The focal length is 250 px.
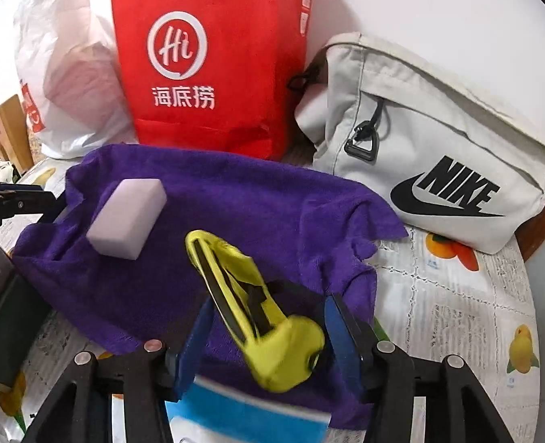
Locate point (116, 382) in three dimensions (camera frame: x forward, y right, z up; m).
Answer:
(0.056, -0.051, -0.052)

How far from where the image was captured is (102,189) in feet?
0.852

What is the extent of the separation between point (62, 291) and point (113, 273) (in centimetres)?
5.3

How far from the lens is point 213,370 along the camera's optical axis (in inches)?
5.49

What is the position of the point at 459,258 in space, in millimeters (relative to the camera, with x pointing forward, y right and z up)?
(228, 219, -40)

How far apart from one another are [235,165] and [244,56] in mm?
117

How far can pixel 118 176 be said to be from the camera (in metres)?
0.276

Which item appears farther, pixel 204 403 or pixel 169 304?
pixel 169 304

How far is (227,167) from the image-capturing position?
0.263 m

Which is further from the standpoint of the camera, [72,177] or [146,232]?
[72,177]

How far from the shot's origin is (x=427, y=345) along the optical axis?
6.42 inches

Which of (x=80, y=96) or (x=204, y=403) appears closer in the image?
(x=204, y=403)

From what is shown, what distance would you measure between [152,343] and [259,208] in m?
0.191

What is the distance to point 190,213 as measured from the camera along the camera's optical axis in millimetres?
245

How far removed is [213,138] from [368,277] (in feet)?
0.750

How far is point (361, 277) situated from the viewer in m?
0.168

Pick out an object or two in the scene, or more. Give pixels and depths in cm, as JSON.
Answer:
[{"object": "grey Nike pouch", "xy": [438, 145], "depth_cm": 18.6}]

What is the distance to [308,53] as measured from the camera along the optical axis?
280 millimetres
